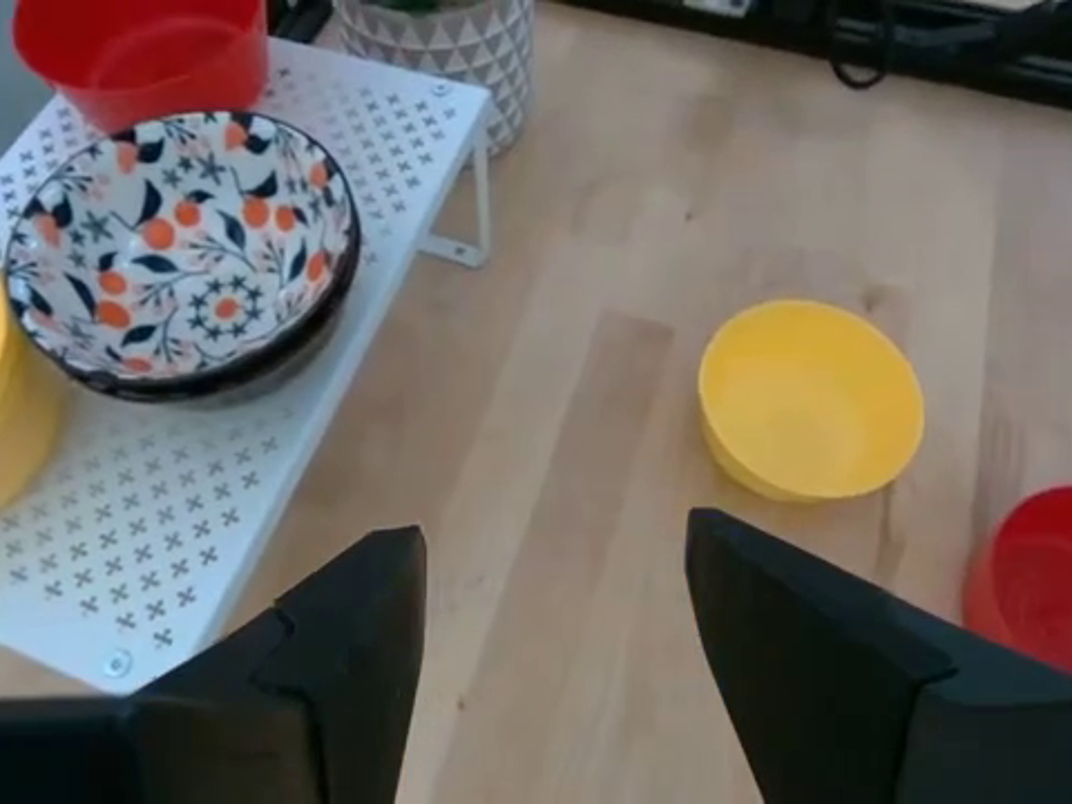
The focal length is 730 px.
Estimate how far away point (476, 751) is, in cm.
36.6
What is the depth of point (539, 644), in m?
0.388
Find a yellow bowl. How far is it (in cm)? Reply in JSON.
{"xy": [814, 400], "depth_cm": 43.8}
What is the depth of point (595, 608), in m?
0.396
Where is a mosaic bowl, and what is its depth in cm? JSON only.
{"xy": [182, 249], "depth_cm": 29.8}
